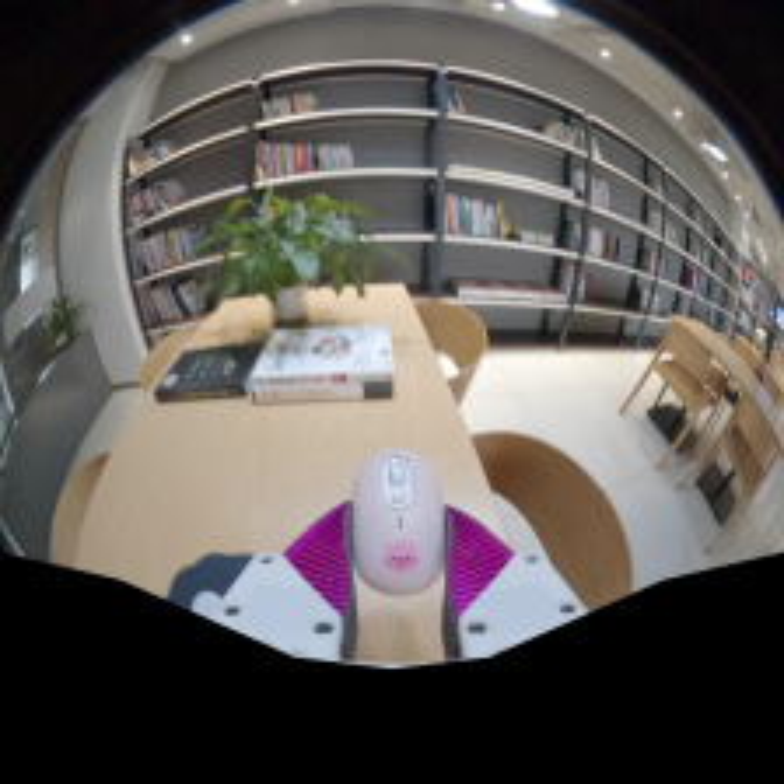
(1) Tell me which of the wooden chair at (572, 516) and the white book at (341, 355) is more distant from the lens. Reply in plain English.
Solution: Comparing how far the wooden chair at (572, 516) and the white book at (341, 355) are from the camera, the farther is the white book.
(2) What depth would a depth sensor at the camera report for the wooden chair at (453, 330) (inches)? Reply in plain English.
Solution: The wooden chair at (453, 330) is at a depth of 39.3 in.
